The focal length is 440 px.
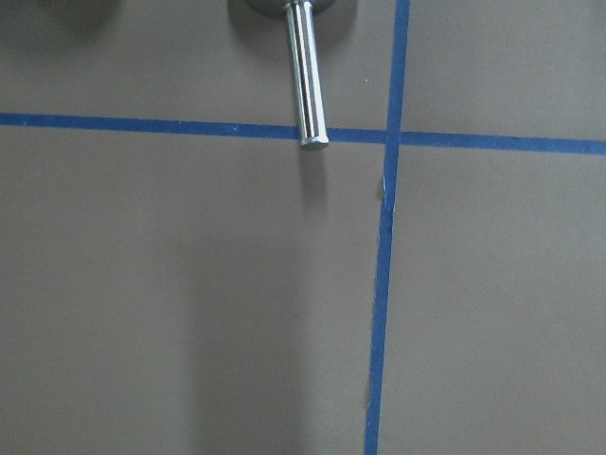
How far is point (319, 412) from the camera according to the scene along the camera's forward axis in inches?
13.05

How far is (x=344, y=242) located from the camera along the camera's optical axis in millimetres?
327

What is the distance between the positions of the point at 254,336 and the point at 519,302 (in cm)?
19.7

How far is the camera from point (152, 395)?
0.342 meters

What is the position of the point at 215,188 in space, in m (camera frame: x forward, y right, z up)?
(0.334, -0.068, 0.029)

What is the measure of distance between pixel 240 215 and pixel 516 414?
9.86 inches

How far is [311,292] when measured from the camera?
0.330m

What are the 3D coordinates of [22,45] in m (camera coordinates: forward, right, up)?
(0.344, -0.223, 0.142)

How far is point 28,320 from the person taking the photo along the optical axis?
35.0 cm

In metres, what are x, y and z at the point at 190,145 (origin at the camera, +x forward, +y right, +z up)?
(0.335, -0.087, 0.062)

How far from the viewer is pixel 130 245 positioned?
34.1 cm

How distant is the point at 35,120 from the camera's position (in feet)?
1.131

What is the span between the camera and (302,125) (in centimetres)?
27.2

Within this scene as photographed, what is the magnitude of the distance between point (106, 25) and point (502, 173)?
1.047ft

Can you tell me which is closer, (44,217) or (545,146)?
(545,146)

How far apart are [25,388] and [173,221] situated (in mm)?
184

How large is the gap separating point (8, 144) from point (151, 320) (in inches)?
7.11

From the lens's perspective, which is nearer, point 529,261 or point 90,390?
point 529,261

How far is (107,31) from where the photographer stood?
0.338 meters

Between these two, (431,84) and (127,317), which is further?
(127,317)

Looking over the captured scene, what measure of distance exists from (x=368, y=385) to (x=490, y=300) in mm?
109
